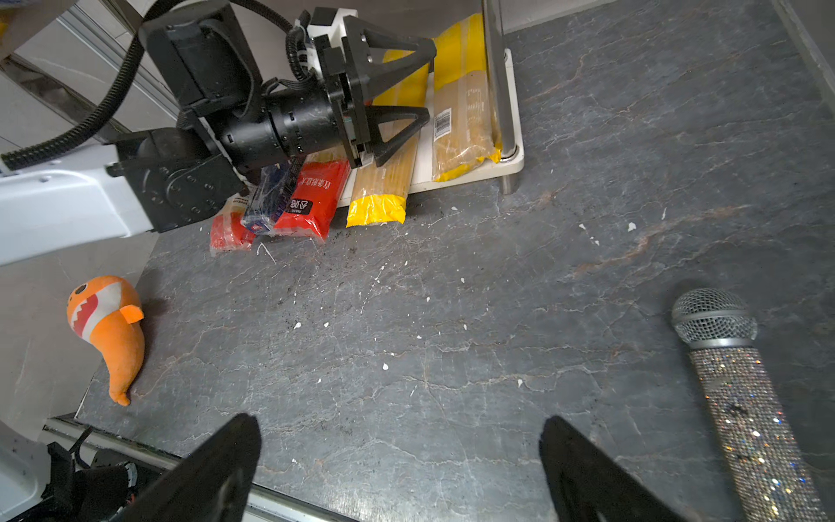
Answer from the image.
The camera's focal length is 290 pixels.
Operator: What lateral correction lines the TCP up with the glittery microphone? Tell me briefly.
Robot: About 25.7 centimetres right, I think.
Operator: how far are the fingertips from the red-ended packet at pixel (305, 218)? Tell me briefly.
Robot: About 32.4 centimetres straight-line.
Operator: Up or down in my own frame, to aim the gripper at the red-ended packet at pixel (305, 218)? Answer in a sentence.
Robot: It's down.
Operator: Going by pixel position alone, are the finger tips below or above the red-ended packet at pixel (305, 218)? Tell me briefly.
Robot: In the photo, the finger tips are below the red-ended packet at pixel (305, 218).
